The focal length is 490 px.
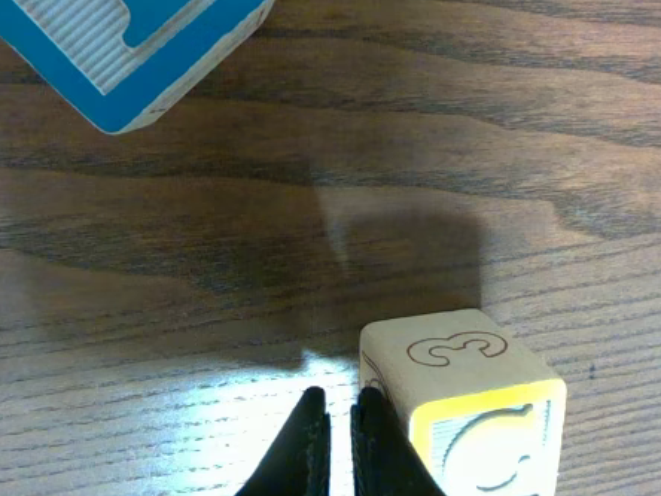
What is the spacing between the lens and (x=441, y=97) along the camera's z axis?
95mm

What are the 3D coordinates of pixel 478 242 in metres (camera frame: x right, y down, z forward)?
(0.033, -0.001, 0.106)

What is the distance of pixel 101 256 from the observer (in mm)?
90

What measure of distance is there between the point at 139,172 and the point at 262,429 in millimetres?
61

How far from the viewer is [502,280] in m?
0.110

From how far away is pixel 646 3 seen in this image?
0.323ft

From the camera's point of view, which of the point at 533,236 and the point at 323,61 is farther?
the point at 533,236

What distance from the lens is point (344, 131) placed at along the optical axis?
93 millimetres

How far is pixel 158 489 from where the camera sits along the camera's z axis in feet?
0.348

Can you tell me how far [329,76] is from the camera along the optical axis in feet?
0.293

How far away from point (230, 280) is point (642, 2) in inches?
4.02

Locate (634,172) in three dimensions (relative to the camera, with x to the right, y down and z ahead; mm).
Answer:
(70, -17, 109)

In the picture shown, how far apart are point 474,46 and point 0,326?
0.104m

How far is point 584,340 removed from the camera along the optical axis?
0.394 ft

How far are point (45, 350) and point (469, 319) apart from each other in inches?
3.36

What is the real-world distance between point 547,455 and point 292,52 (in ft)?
0.277

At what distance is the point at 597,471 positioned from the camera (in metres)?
0.135

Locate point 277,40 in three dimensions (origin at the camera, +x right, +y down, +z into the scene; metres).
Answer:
(-0.009, -0.037, 0.086)

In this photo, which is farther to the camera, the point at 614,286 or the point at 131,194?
the point at 614,286

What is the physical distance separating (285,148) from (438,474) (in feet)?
0.210
